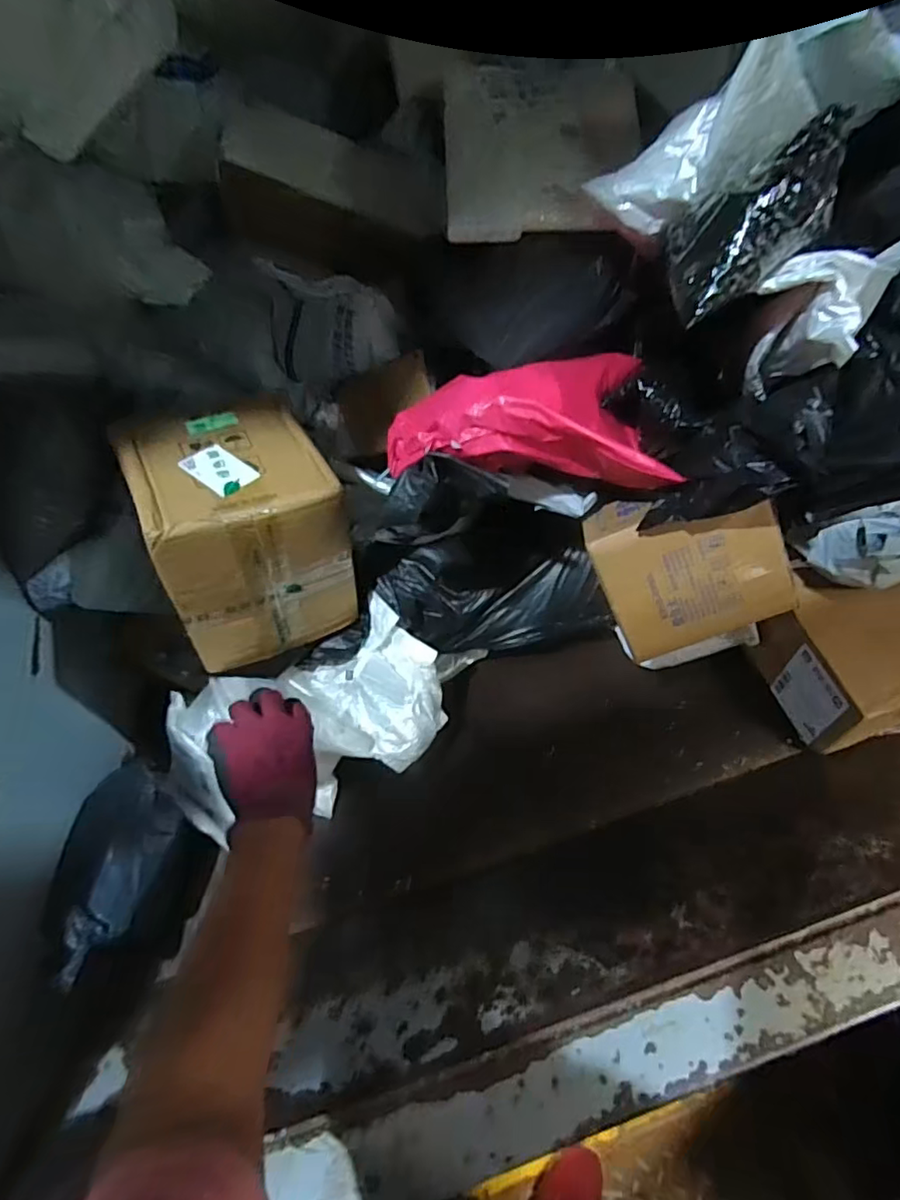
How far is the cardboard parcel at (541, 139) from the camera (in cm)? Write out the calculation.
Edges: (444, 147), (640, 147)
Actual span ≈ 16.4 cm
Apparent span = 640 - 444 = 196 px
Focal length ≈ 590 px
Distance = focal length × actual span / apparent span = 590 × 16.4 / 196 = 49.4 cm
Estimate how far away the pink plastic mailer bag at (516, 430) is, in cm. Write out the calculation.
Edges: (387, 460), (681, 475)
Actual span ≈ 24.4 cm
Apparent span = √((681 - 387)² + (475 - 460)²) = 294 px
Distance = focal length × actual span / apparent span = 590 × 24.4 / 294 = 49.0 cm
